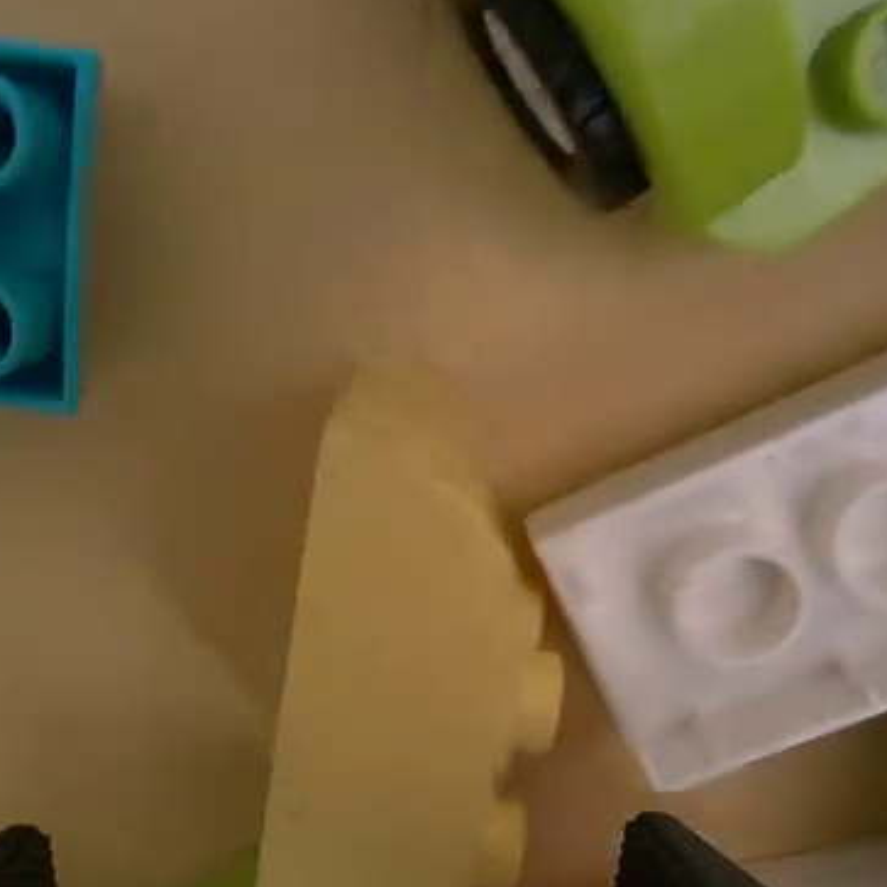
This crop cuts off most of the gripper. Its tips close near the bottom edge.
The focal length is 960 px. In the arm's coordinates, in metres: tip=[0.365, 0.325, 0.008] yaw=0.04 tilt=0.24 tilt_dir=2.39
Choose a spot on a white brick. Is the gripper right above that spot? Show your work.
White brick: pixel (827, 519)
Going straight down, the gripper lands at: (338, 873)
Gap right in the image ≈ 0.045 m
Gap up in the image ≈ 0.033 m
Image right, in the arm's axes = (cos(yaw), sin(yaw)) = (cos(0.04), sin(0.04)) = (0.999, 0.040)
Image up, in the arm's axes = (-sin(yaw), cos(yaw)) = (-0.040, 0.999)
Move = gap right × image right + gap up × image up = 0.045 × (0.999, 0.040) + 0.033 × (-0.040, 0.999) = (0.044, 0.035) m
Goal = tip + move = (0.365, 0.325) + (0.044, 0.035) = (0.409, 0.360) m
Distance to move = √(0.044² + 0.035²) = 0.056 m
Lined up (within 0.02 m)? 0.056 ≥ 0.02, so no
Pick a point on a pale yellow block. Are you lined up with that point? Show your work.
Pale yellow block: pixel (387, 690)
Going straight down, the gripper lands at: (338, 873)
Gap right in the image ≈ 0.005 m
Gap up in the image ≈ 0.022 m
Image right, in the arm's axes = (cos(yaw), sin(yaw)) = (cos(0.04), sin(0.04)) = (0.999, 0.040)
Image up, in the arm's axes = (-sin(yaw), cos(yaw)) = (-0.040, 0.999)
Move = gap right × image right + gap up × image up = 0.005 × (0.999, 0.040) + 0.022 × (-0.040, 0.999) = (0.004, 0.022) m
Goal = tip + move = (0.365, 0.325) + (0.004, 0.022) = (0.369, 0.347) m
Distance to move = √(0.004² + 0.022²) = 0.022 m
Lined up (within 0.02 m)? 0.022 ≥ 0.02, so no
